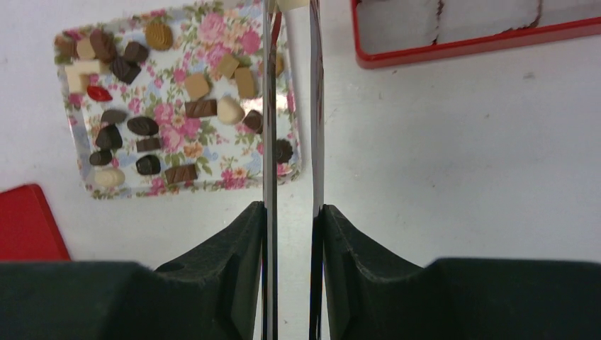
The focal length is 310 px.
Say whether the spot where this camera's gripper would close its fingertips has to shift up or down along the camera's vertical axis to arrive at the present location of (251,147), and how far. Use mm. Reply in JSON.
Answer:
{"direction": "up", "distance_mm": 44}

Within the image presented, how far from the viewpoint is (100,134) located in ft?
1.256

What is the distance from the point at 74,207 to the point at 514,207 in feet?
1.843

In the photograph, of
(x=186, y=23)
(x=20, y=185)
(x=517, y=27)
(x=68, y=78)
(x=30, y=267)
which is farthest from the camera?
(x=20, y=185)

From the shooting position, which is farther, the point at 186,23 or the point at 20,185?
the point at 20,185

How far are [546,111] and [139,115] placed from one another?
458 mm

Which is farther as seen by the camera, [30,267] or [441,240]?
[441,240]

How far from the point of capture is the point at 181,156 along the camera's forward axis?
1.261 ft

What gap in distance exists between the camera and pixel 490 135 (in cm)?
32.1

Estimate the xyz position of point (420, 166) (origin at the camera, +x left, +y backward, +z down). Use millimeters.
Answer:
(-135, -339, -4)

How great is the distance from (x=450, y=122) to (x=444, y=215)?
0.340ft

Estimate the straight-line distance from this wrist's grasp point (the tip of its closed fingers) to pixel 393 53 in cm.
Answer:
19.4

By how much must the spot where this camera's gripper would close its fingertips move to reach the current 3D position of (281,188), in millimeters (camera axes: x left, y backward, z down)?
(17, -223, 4)

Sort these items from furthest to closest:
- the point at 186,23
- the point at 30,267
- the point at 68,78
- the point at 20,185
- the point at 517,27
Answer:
the point at 20,185, the point at 68,78, the point at 186,23, the point at 517,27, the point at 30,267

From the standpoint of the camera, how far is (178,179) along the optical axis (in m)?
0.374

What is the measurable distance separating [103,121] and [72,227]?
0.573ft

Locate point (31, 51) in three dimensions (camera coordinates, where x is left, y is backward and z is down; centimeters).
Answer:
(35.2, -40.1, -15.6)

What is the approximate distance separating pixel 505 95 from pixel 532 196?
4.37 inches

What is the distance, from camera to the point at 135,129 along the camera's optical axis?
1.221 ft

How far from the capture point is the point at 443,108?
1.065 feet

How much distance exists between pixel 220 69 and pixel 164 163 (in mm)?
142

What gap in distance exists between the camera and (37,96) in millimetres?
412

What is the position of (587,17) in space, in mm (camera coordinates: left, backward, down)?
(-271, -286, -143)

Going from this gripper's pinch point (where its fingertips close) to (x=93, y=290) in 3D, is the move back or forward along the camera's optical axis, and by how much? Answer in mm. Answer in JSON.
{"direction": "back", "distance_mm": 118}

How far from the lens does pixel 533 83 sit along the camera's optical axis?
0.306 m

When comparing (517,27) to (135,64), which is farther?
(135,64)

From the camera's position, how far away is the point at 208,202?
39.3cm
